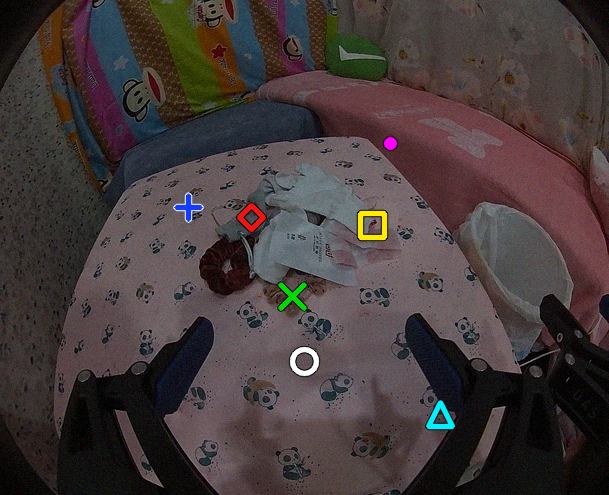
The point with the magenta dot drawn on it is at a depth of 54.4cm.
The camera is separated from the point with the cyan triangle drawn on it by 15.6cm.
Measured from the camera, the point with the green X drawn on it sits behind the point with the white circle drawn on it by 3.9cm.
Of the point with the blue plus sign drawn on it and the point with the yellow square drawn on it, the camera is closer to the point with the yellow square drawn on it.
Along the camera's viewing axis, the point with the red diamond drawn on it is 32.8cm out.
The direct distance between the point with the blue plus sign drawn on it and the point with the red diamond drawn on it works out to 14.5cm.
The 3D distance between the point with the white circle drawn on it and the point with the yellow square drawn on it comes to 20.3cm.
